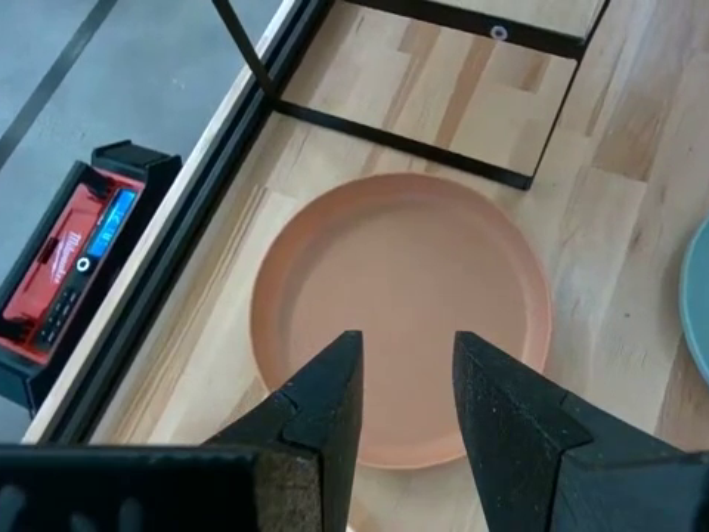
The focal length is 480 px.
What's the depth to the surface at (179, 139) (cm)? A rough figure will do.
Looks like 145 cm.
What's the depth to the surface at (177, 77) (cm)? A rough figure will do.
Roughly 153 cm from the viewpoint.
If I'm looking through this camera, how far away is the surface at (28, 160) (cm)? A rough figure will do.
Somewhere near 152 cm.
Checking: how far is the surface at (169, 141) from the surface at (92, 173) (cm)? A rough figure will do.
It comes to 58 cm.
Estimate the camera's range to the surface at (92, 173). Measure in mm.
About 912 mm from the camera.
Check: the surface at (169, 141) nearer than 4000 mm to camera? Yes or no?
yes
